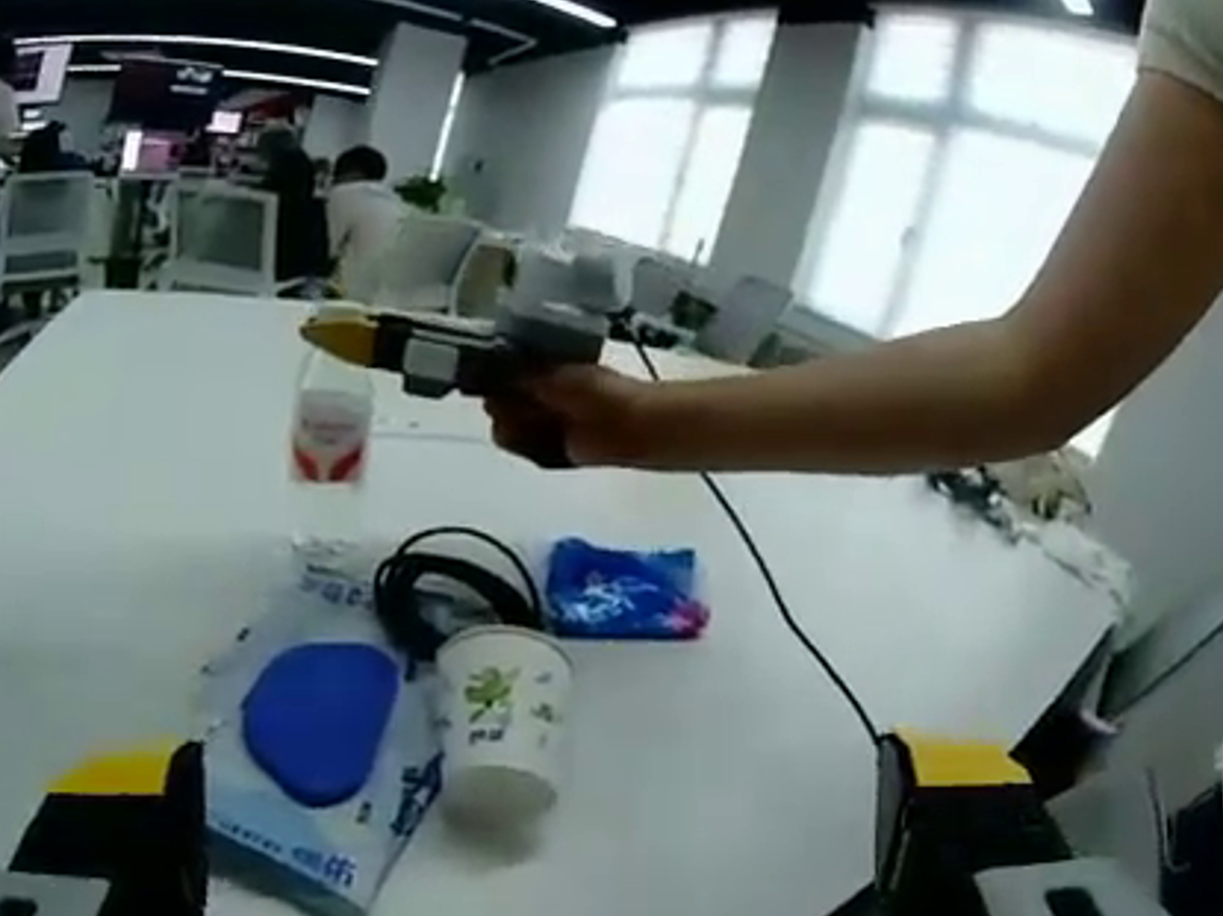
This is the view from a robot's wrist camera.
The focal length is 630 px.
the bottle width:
5.2 cm
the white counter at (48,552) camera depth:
33.8 cm
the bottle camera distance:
37.9 cm
